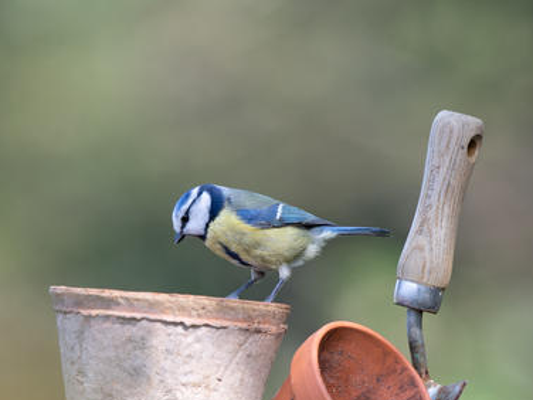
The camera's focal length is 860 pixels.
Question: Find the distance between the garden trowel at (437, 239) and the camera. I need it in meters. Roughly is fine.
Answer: 0.45

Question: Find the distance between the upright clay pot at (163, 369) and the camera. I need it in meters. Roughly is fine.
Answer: 0.42

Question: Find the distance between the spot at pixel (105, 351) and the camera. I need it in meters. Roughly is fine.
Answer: 0.42

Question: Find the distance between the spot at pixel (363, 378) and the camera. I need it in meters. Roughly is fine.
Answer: 0.45

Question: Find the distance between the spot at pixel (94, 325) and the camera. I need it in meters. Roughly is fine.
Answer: 0.42

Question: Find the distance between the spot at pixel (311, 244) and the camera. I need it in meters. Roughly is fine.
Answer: 0.61

